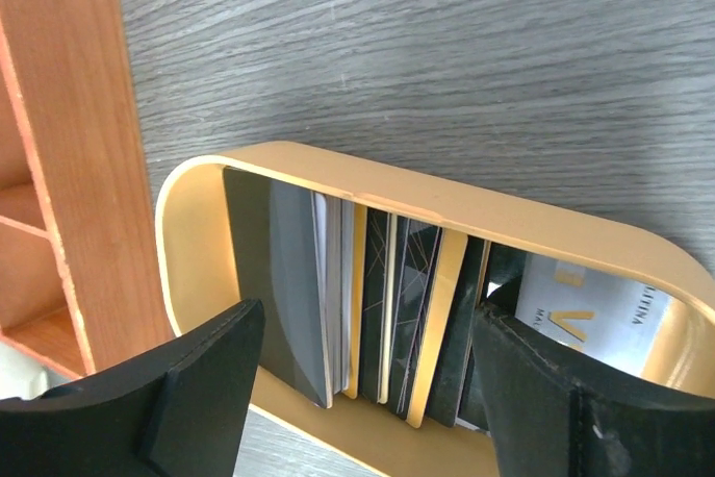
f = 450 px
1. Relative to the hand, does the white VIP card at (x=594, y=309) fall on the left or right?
right
